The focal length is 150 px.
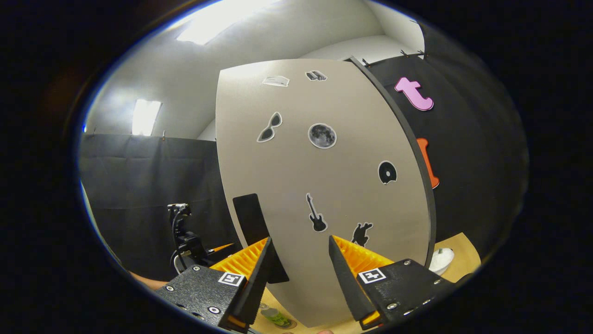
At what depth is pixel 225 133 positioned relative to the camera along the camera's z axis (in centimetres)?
17.0

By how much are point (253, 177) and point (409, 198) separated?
8.62 inches

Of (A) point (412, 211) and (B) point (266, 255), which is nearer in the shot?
(B) point (266, 255)

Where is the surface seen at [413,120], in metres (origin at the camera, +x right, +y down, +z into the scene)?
(0.647, -0.316, 0.598)

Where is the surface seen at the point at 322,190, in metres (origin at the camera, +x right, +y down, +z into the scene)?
(0.028, 0.026, 0.167)

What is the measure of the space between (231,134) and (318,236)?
0.176 meters

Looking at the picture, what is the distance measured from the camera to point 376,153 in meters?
0.184

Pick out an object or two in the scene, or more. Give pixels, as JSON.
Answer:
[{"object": "black handle", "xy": [250, 214]}]

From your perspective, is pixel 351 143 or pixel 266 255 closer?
pixel 266 255

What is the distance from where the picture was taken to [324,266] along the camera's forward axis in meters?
0.143

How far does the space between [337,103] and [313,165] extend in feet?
0.391

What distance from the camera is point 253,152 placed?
168mm

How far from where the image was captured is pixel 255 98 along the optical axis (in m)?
0.189

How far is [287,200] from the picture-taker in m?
0.160

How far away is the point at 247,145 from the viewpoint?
0.170 m

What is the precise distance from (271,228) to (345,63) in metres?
0.382

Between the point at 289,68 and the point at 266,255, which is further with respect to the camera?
the point at 289,68

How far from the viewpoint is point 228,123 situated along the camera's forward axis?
17.5cm
